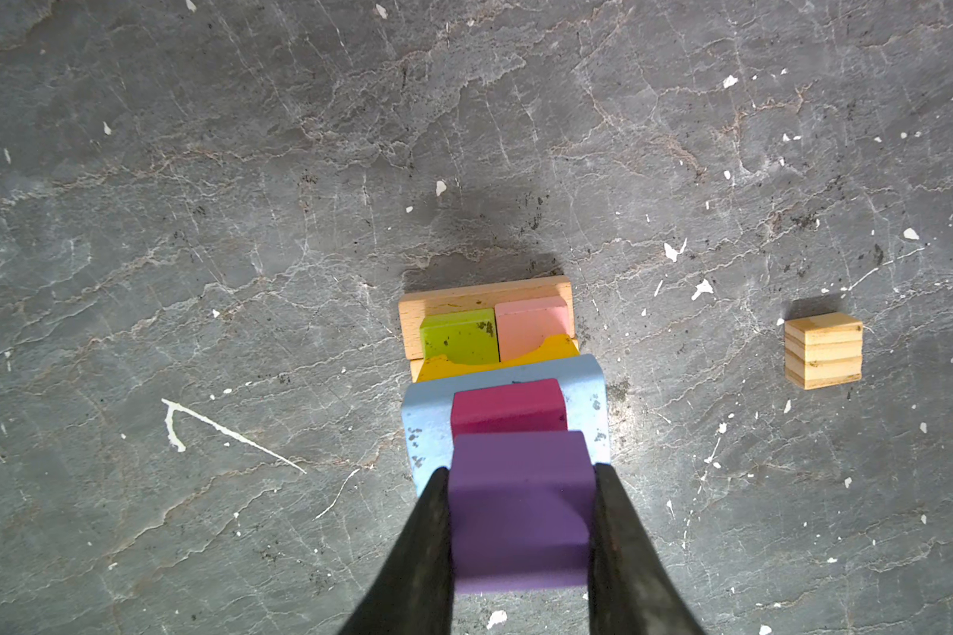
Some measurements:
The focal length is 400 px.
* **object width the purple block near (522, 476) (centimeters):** 3
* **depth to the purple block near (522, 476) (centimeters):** 8
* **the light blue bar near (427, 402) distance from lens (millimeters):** 116
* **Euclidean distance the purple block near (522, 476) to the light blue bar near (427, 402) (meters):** 0.05
